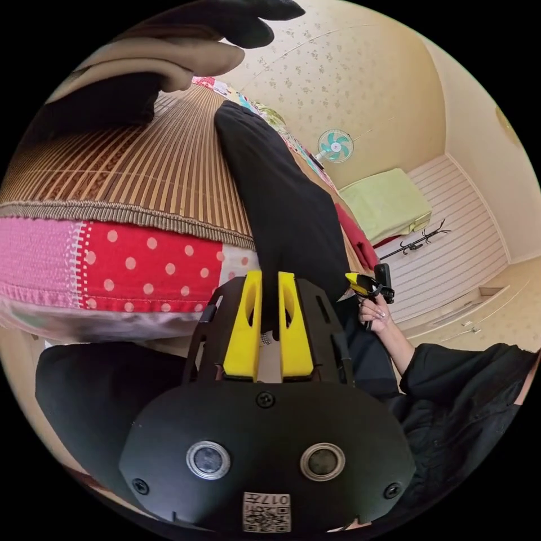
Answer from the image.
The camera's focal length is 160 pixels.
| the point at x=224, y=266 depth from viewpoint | 5.5in |
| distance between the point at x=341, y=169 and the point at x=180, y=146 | 87.9in |
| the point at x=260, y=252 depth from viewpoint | 6.4in |
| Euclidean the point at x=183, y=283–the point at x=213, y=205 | 3.1in |
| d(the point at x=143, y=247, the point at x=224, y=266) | 2.7in |
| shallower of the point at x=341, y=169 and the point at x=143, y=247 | the point at x=143, y=247 |
